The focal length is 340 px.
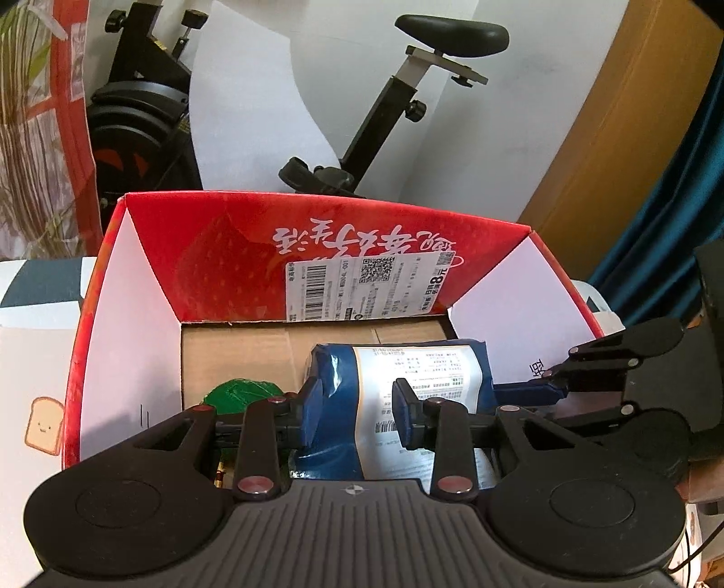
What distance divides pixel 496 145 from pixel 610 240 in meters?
0.375

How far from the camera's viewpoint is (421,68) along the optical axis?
1.949ft

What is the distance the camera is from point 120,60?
0.413 metres

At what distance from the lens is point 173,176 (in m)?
0.627

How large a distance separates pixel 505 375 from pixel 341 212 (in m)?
0.183

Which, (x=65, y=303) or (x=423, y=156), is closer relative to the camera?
(x=65, y=303)

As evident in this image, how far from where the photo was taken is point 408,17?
50.5 centimetres

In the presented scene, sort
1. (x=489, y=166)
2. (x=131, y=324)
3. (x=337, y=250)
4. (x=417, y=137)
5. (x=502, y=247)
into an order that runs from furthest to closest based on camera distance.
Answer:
1. (x=417, y=137)
2. (x=489, y=166)
3. (x=502, y=247)
4. (x=337, y=250)
5. (x=131, y=324)

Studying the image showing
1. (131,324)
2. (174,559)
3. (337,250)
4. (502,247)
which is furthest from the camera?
(502,247)

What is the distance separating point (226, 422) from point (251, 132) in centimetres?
67.6

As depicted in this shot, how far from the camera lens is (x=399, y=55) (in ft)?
2.552

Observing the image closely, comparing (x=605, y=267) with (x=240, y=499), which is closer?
(x=240, y=499)

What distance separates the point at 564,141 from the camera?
0.504 metres

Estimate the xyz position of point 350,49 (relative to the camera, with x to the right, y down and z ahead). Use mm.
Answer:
(-15, -710, 741)

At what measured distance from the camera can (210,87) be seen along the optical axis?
52.4 cm

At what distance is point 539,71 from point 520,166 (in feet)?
0.784

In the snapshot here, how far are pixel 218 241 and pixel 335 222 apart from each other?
7.4cm

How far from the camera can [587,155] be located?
464 mm

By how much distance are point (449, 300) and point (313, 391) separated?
20.9 cm

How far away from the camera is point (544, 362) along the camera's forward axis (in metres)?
0.234

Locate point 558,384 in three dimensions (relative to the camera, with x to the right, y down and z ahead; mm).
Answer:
(131, 51, 187)

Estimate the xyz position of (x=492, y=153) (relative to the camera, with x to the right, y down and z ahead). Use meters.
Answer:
(0.334, -0.370, 0.716)

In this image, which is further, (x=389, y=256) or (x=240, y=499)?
(x=389, y=256)
